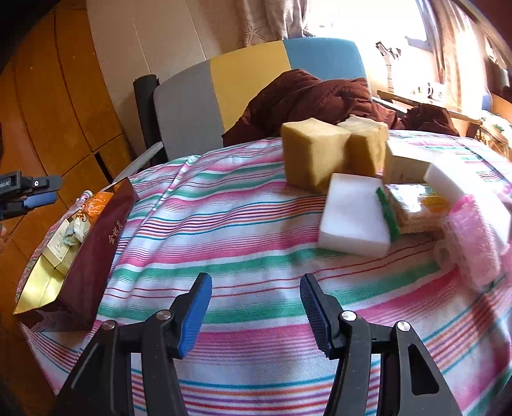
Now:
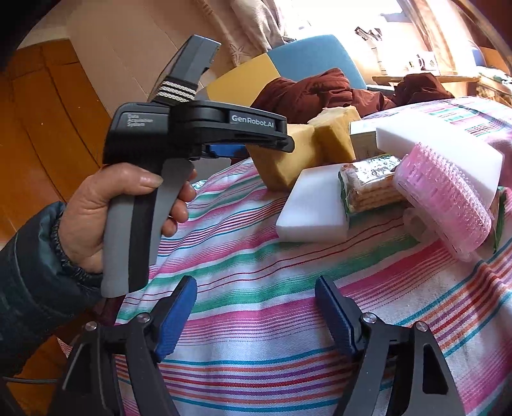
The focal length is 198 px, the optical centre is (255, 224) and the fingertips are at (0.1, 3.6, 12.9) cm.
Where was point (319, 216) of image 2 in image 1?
[363, 230]
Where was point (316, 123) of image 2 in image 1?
[351, 130]
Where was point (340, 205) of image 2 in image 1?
[382, 223]
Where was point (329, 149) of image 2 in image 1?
[356, 159]
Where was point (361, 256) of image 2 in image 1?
[399, 275]
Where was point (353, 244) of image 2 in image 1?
[389, 262]
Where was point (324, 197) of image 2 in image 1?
[364, 210]
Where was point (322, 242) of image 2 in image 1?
[360, 255]
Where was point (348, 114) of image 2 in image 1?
[382, 130]
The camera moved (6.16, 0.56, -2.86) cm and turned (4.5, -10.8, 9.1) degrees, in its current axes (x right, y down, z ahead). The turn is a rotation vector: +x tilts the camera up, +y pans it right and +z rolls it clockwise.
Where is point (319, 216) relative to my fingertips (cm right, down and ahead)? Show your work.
Same point in image 1: (363, 230)
Lens distortion: too large to triangulate
Estimated depth ≈ 14.8 cm
Right of the camera = (x − centre x) × depth / focal length = (319 − 255) × 14.8 / 198 = 4.8 cm
Down from the camera = (y − centre y) × depth / focal length = (216 − 224) × 14.8 / 198 = -0.6 cm
From the fingertips = (right, down, depth) − fingertips = (4.8, -0.6, 14.8) − (0.1, 3.6, 12.9) = (4.7, -4.2, 1.9) cm
Between the fingers? no
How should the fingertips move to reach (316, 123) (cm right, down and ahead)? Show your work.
Same point in image 1: (351, 130)
Lens distortion: too large to triangulate
Estimated depth ≈ 22.4 cm
Right of the camera ≈ 7.9 cm
Down from the camera ≈ -13.2 cm
From the fingertips = (right, down, depth) − fingertips = (7.9, -13.2, 22.4) − (0.1, 3.6, 12.9) = (7.8, -16.8, 9.5) cm
Between the fingers? no
